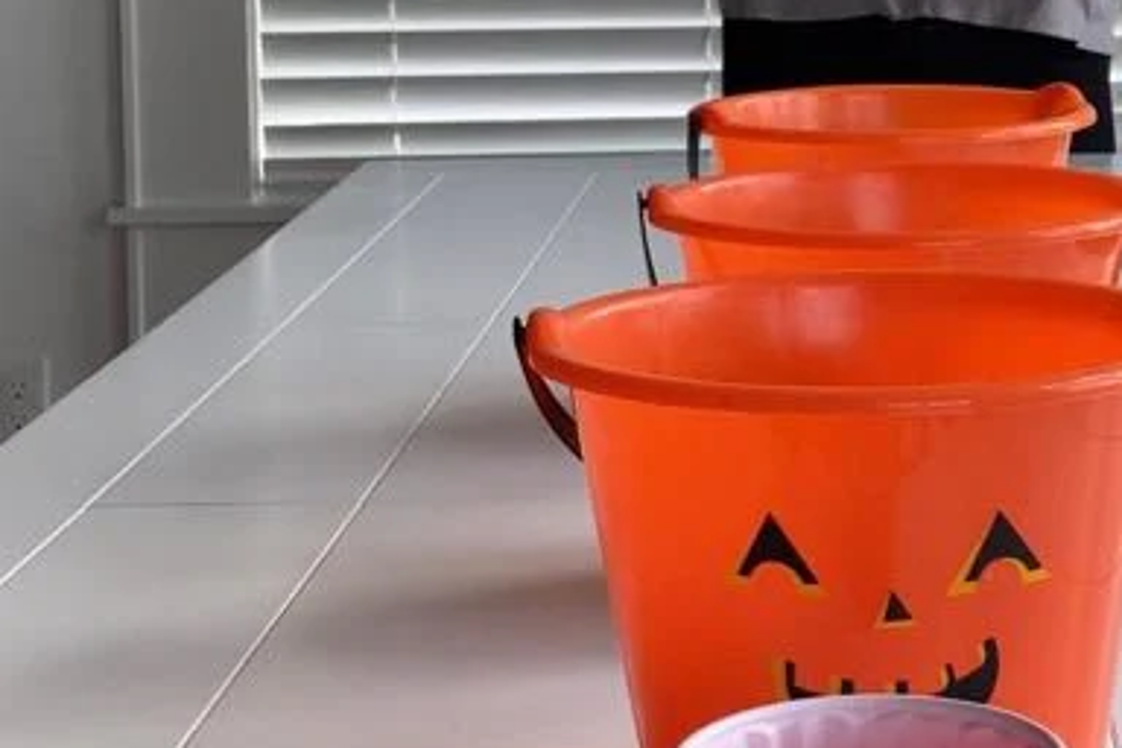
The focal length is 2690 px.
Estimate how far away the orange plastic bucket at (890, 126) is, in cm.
108.9
